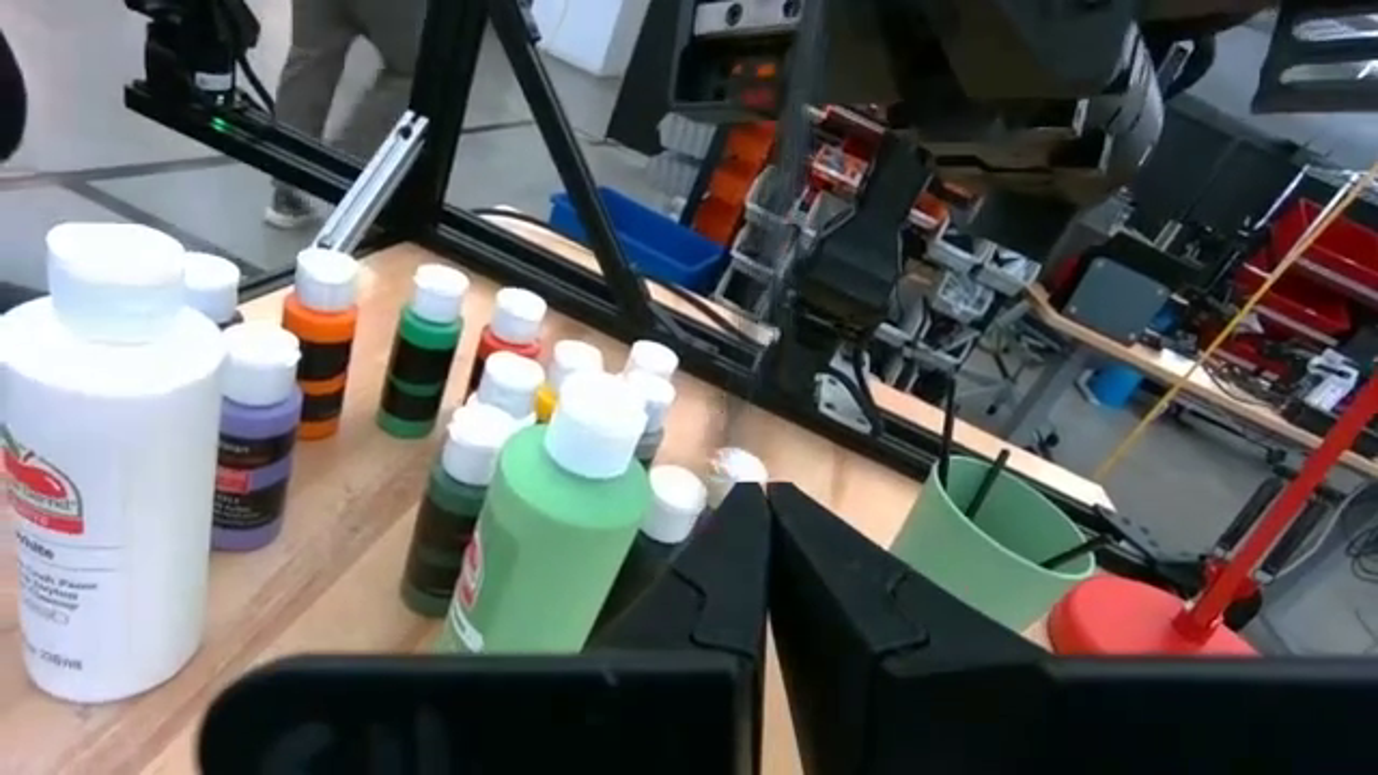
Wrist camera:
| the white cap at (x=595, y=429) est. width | 2.5 cm |
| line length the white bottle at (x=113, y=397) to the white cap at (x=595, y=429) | 12.2 cm |
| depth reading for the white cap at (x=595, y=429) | 19.7 cm |
